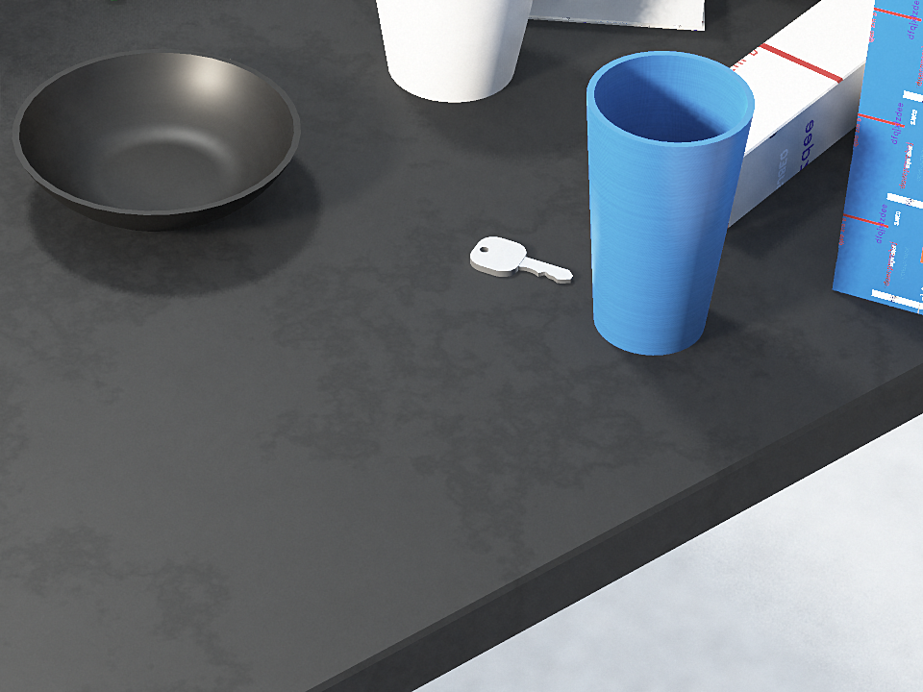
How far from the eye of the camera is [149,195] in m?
1.265

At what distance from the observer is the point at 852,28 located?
1.328 metres

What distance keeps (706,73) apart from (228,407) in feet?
0.769

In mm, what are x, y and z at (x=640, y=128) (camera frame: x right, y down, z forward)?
(73, -89, 1185)

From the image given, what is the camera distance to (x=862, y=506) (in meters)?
2.365

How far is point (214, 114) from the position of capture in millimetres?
1300

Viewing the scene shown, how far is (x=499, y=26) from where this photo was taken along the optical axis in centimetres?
130.7

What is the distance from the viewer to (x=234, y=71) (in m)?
1.297

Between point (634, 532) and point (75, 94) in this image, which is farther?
point (75, 94)

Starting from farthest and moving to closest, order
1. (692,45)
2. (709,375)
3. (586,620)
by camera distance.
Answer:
(586,620)
(692,45)
(709,375)

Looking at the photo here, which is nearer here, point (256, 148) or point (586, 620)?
point (256, 148)

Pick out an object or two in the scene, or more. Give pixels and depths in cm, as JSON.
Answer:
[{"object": "key", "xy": [511, 260], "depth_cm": 123.9}]

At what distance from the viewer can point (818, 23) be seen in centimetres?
133.0

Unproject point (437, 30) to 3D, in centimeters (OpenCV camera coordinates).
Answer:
(-1.1, -14.2, 130.2)

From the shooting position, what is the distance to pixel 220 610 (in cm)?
107.4

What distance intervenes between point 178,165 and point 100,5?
0.467 ft

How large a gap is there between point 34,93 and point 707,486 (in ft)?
1.167

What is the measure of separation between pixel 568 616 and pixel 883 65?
3.758 ft
